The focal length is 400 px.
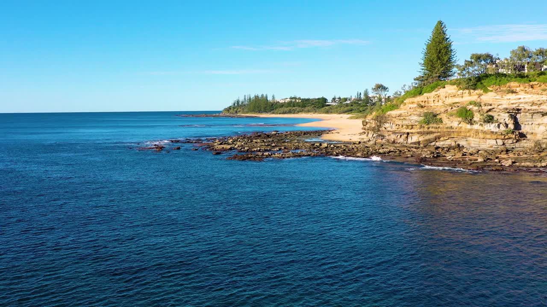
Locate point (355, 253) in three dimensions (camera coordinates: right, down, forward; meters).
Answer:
(6.54, 8.04, 31.59)

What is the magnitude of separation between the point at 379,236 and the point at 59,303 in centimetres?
2525

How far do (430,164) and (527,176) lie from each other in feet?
50.8

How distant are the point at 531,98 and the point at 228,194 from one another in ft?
195

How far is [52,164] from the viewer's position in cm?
7562

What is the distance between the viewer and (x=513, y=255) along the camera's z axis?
30.7 m

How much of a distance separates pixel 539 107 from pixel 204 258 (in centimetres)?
6912

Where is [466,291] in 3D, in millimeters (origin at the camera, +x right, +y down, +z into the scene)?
(12516, 8968, 25656)

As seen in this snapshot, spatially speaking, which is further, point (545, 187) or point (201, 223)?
point (545, 187)

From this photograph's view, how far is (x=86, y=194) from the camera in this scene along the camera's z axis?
51188 mm

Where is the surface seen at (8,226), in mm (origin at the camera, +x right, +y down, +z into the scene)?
(-25519, 7065, 38125)

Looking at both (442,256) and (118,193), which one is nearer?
(442,256)

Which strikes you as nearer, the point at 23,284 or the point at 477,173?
the point at 23,284

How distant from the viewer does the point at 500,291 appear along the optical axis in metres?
25.6

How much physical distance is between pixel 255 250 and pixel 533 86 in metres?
68.8

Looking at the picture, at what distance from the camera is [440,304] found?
2420 centimetres

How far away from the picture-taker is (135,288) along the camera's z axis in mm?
26141

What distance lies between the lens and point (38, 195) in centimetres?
5009

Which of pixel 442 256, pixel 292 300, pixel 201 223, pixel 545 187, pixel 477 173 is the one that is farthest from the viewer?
pixel 477 173

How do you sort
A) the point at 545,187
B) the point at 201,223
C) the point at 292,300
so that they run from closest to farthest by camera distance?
1. the point at 292,300
2. the point at 201,223
3. the point at 545,187

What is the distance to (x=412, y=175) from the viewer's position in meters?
61.6

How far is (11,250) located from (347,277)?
2690cm

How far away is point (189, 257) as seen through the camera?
102 ft
